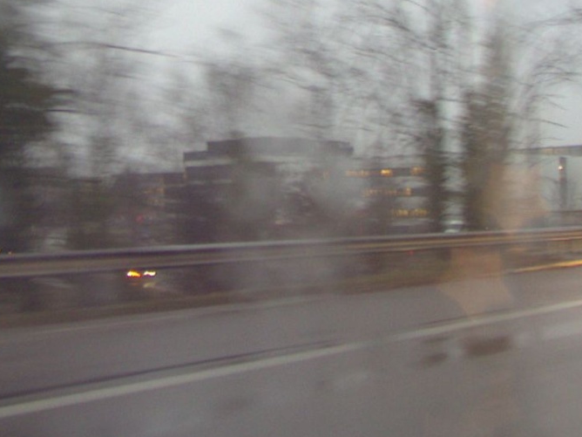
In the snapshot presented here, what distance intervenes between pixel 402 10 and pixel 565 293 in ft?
37.2

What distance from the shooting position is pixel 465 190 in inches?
1063

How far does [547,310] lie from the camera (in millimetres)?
11896

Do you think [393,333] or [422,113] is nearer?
[393,333]

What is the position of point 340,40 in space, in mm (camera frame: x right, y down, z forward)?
(1335, -4921, 25400)

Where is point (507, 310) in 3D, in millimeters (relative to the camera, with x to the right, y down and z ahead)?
(2679, 1110, 11754)

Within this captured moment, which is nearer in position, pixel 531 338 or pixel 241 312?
pixel 531 338

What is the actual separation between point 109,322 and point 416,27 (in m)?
19.1

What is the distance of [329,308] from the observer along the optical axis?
1162 centimetres

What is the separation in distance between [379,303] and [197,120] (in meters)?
19.3

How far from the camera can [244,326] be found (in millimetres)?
10010

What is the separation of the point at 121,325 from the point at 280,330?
182 centimetres

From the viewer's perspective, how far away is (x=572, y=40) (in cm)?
2583

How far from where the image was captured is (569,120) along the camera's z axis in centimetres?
2836

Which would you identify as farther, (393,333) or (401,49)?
(401,49)

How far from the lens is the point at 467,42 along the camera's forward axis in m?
26.7

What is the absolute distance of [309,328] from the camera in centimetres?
995

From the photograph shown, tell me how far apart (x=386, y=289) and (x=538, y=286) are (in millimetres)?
2478

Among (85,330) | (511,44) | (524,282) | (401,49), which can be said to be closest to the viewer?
(85,330)

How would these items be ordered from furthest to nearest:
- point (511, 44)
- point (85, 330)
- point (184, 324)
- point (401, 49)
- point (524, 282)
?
point (511, 44)
point (401, 49)
point (524, 282)
point (184, 324)
point (85, 330)

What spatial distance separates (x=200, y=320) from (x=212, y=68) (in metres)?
16.6

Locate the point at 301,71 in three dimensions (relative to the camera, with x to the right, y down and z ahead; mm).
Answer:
(253, -4092, 25357)

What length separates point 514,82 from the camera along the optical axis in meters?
27.0
